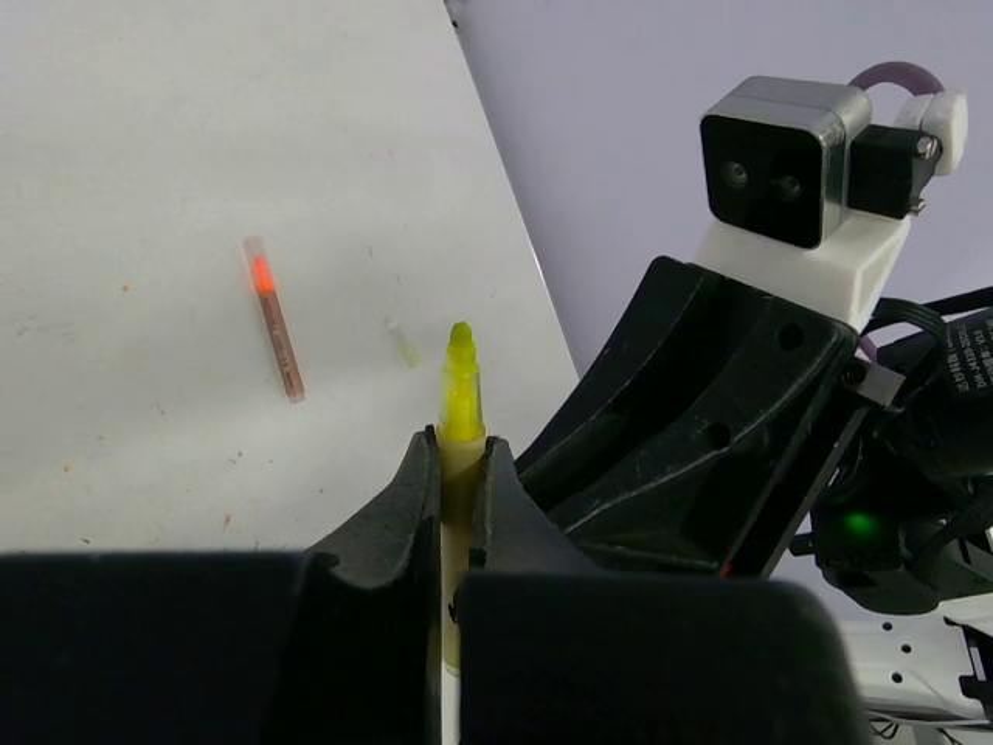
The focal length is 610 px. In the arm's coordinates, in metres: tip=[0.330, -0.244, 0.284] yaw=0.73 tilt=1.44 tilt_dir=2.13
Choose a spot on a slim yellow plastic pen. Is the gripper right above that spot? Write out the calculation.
Slim yellow plastic pen: at (460, 381)
Going straight down, the gripper lands at: (53, 562)
Gap right in the image ≈ -0.024 m (measured parallel to the ground, though from here the point appears right of the landing spot)
Gap up in the image ≈ 0.003 m
Image right, in the arm's axes = (cos(yaw), sin(yaw)) = (cos(0.73), sin(0.73)) = (0.745, 0.667)
Image up, in the arm's axes = (-sin(yaw), cos(yaw)) = (-0.667, 0.745)
Move = gap right × image right + gap up × image up = -0.024 × (0.745, 0.667) + 0.003 × (-0.667, 0.745) = (-0.020, -0.014) m
Target = tip + move = (0.330, -0.244) + (-0.020, -0.014) = (0.310, -0.258) m
Distance to move = √((-0.020)² + (-0.014)²) = 0.024 m
Lined up (within 0.02 m)? 0.024 ≥ 0.02, so no
